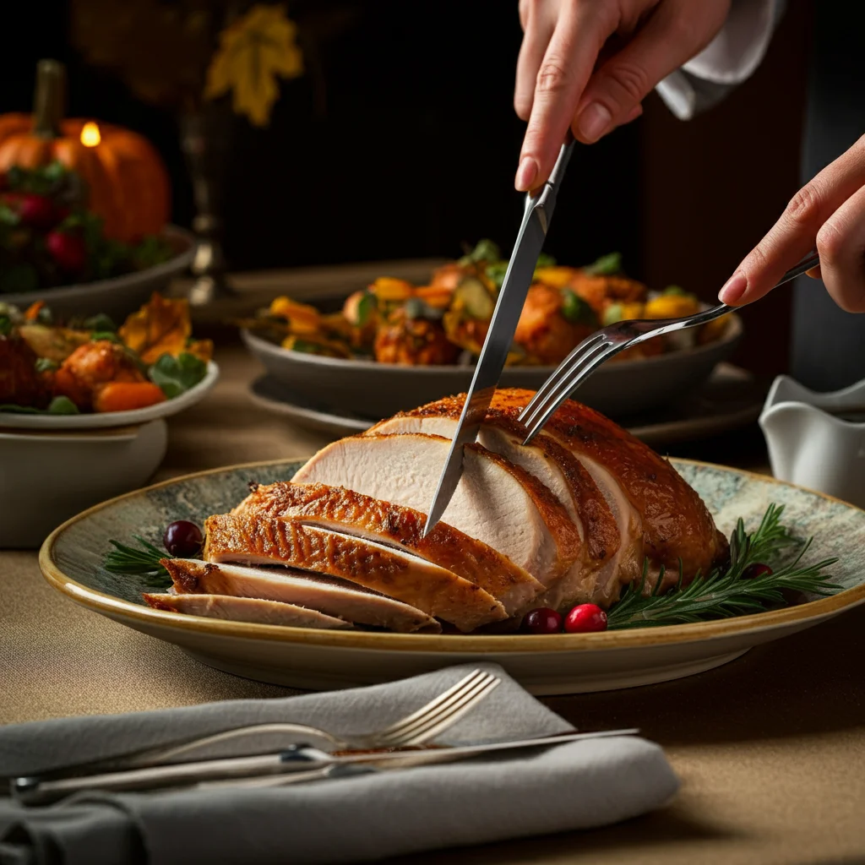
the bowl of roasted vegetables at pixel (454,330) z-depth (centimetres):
121.3
